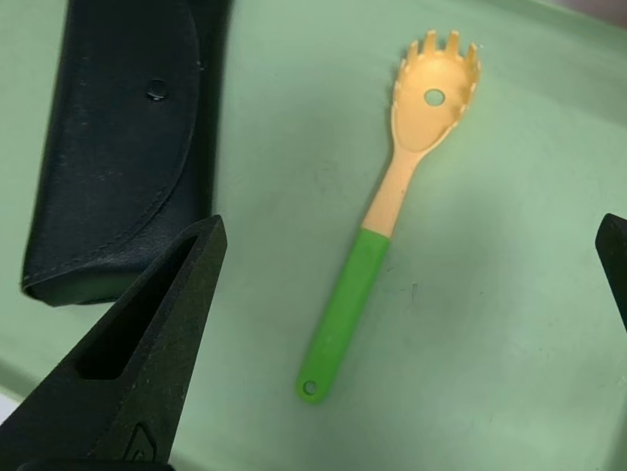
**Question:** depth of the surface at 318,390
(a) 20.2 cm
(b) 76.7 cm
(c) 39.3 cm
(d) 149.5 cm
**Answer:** a

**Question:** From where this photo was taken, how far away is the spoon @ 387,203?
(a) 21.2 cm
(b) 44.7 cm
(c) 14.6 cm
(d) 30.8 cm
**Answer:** a

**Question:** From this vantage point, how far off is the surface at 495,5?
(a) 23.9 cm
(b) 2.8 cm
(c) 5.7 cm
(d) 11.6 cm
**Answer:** a

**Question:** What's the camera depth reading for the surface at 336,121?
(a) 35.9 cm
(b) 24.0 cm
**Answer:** b

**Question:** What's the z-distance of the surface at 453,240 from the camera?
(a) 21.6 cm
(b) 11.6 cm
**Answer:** a

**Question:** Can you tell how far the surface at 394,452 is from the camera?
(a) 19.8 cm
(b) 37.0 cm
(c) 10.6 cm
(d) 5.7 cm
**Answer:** a

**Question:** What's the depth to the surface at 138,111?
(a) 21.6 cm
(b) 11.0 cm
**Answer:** a

